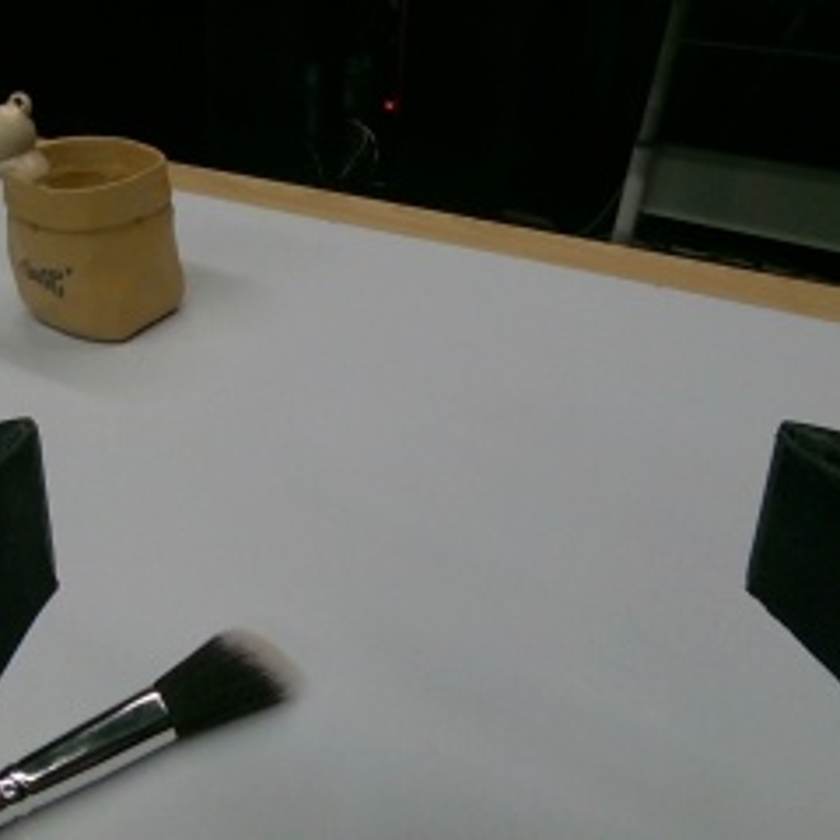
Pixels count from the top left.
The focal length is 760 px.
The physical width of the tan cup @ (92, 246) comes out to 8 centimetres.
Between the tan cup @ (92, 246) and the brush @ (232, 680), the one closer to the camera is the brush.
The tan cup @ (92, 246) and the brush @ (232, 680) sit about 21 centimetres from each other.
